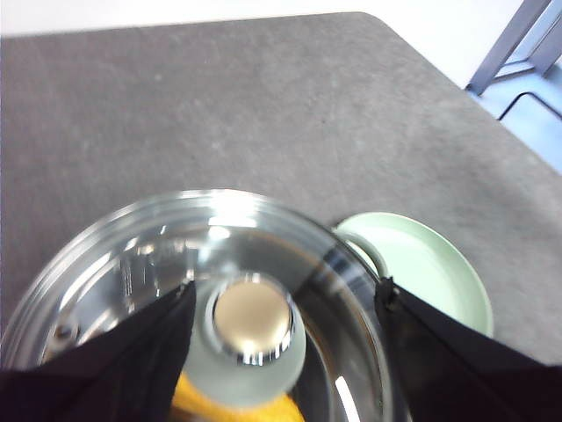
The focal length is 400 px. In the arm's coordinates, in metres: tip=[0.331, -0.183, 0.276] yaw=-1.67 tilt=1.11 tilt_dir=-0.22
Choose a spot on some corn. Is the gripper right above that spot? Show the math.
Corn: pixel (206, 406)
Spot straight below the gripper: (242, 389)
Gap right in the image ≈ -0.016 m
Gap up in the image ≈ -0.008 m
Image right, in the arm's axes = (cos(yaw), sin(yaw)) = (cos(-1.67), sin(-1.67)) = (-0.099, -0.995)
Image up, in the arm's axes = (-sin(yaw), cos(yaw)) = (0.995, -0.099)
Move = gap right * image right + gap up * image up = -0.016 * (-0.099, -0.995) + (-0.008) * (0.995, -0.099) = (-0.006, 0.017) m
Target = tip + move = (0.331, -0.183) + (-0.006, 0.017) = (0.325, -0.166) m
Distance to move = sqrt((-0.006)^2 + 0.017^2) = 0.018 m
Lined up (within 0.02 m)? 0.018 < 0.02, so yes
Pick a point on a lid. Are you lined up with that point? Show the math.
Lid: pixel (219, 290)
Spot straight below the gripper: (242, 389)
Gap right in the image ≈ -0.018 m
Gap up in the image ≈ 0.039 m
Image right, in the arm's axes = (cos(yaw), sin(yaw)) = (cos(-1.67), sin(-1.67)) = (-0.099, -0.995)
Image up, in the arm's axes = (-sin(yaw), cos(yaw)) = (0.995, -0.099)
Move = gap right * image right + gap up * image up = -0.018 * (-0.099, -0.995) + 0.039 * (0.995, -0.099) = (0.041, 0.014) m
Target = tip + move = (0.331, -0.183) + (0.041, 0.014) = (0.372, -0.169) m
Distance to move = sqrt(0.041^2 + 0.014^2) = 0.043 m
Lined up (within 0.02 m)? 0.043 >= 0.02, so no
